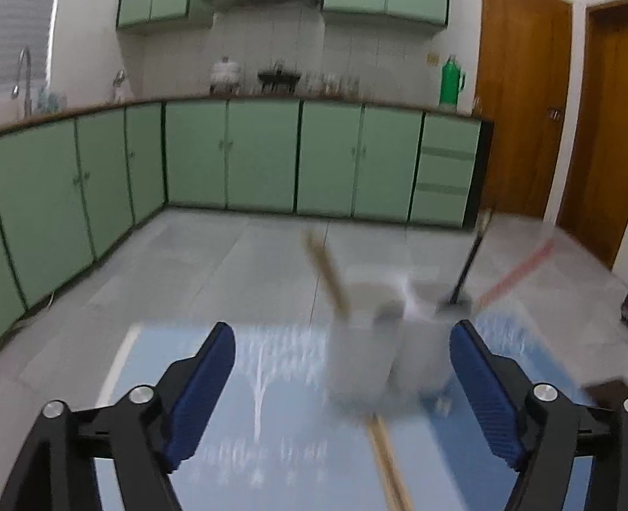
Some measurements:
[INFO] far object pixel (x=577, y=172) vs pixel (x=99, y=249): Pixel (x=577, y=172).
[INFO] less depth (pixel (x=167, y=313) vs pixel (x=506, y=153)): Pixel (x=167, y=313).
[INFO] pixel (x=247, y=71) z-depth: 2.3 meters.
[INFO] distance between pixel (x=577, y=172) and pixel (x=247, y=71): 2.8 meters.
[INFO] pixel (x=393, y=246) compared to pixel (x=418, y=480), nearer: Pixel (x=418, y=480).
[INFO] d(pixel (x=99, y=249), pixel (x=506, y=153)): 2.9 meters.
